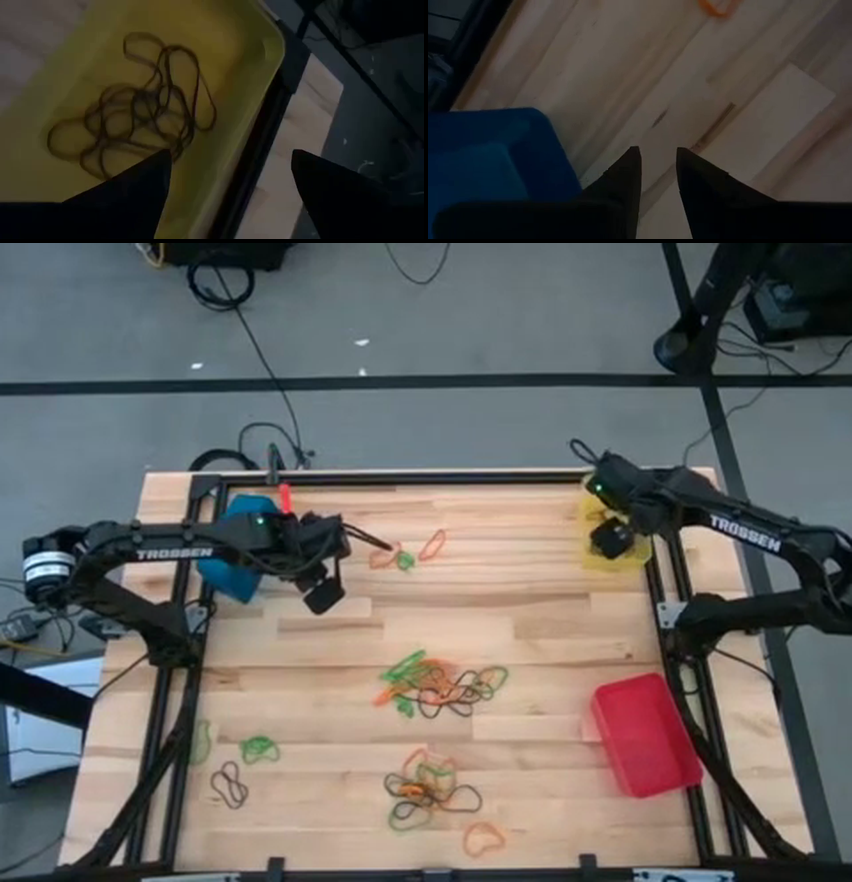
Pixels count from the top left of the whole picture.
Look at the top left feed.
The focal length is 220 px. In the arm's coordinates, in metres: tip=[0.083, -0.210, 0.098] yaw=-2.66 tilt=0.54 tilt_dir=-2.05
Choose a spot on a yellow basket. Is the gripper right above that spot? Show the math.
Yellow basket: pixel (258, 60)
Where the gripper would land: (175, 134)
Error right in the picture ~ 0.070 m
Error up in the picture ~ 0.069 m
Picture right, in the arm's axes = (cos(yaw), sin(yaw)) = (cos(-2.66), sin(-2.66)) = (-0.886, -0.463)
Picture up, in the arm's axes = (-sin(yaw), cos(yaw)) = (0.463, -0.886)
Move = error right * picture right + error up * picture up = 0.070 * (-0.886, -0.463) + 0.069 * (0.463, -0.886) = (-0.030, -0.094) m
Target = tip + move = (0.083, -0.210) + (-0.030, -0.094) = (0.053, -0.304) m
Length of the move = sqrt((-0.030)**2 + (-0.094)**2) = 0.099 m
Lined up (within 0.02 m)? 0.099 >= 0.02, so no
